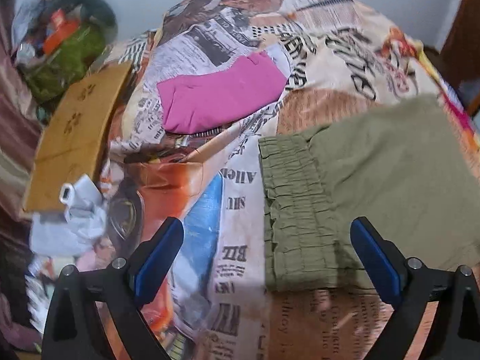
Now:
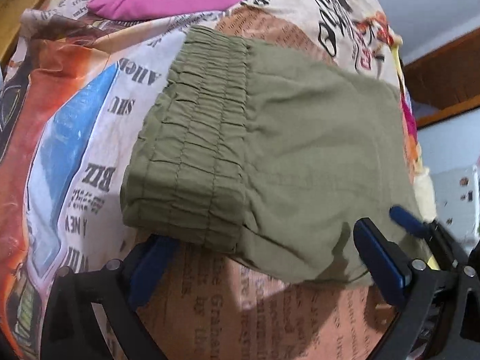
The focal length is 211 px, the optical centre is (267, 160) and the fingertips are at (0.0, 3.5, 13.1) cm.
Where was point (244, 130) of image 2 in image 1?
[330, 212]
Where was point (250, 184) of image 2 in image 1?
[344, 243]
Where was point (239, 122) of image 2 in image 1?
[325, 208]
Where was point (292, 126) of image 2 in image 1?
[362, 189]
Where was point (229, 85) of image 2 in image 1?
[309, 183]
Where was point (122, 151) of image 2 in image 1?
[249, 234]
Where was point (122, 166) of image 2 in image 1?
[253, 244]
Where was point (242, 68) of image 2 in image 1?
[311, 165]
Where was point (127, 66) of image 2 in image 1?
[228, 174]
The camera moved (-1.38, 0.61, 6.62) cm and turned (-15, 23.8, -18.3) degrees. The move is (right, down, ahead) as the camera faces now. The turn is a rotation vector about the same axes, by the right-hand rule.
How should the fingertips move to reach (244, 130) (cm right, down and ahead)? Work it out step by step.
In image 1: (330, 212)
Lens distortion: too large to triangulate
Depth by eye ≈ 11.3 cm
Right of the camera = (x − centre x) × depth / focal length = (244 − 267) × 11.3 / 211 = -1.2 cm
Down from the camera = (y − centre y) × depth / focal length = (130 − 160) × 11.3 / 211 = -1.6 cm
Offset = (right, down, depth) − fingertips = (-1.2, -1.6, 11.3) − (0.0, 3.5, 13.1) = (-1.2, -5.1, -1.8) cm
If I closed now, would that point be between the fingertips? no
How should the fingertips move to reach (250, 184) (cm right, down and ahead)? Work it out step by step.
In image 1: (344, 243)
Lens distortion: too large to triangulate
Depth by eye ≈ 11.6 cm
Right of the camera = (x − centre x) × depth / focal length = (250 − 267) × 11.6 / 211 = -0.9 cm
Down from the camera = (y − centre y) × depth / focal length = (184 − 160) × 11.6 / 211 = 1.3 cm
Offset = (right, down, depth) − fingertips = (-0.9, 1.3, 11.6) − (0.0, 3.5, 13.1) = (-0.9, -2.2, -1.5) cm
If I closed now, would that point be between the fingertips? no
